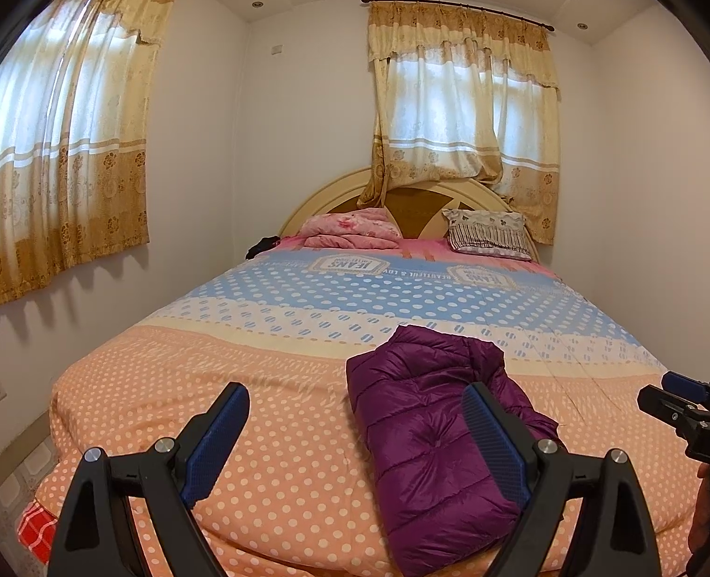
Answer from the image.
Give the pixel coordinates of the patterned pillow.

[489, 235]

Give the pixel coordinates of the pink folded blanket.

[351, 230]

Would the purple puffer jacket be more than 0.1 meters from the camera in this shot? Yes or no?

yes

